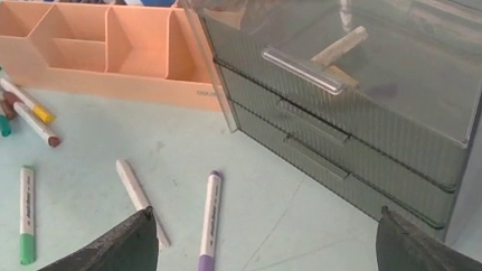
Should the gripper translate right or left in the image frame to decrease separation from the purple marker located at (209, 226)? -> left
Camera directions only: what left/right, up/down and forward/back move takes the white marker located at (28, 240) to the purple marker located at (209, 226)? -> right by 0.187 m / up by 0.018 m / back by 0.032 m
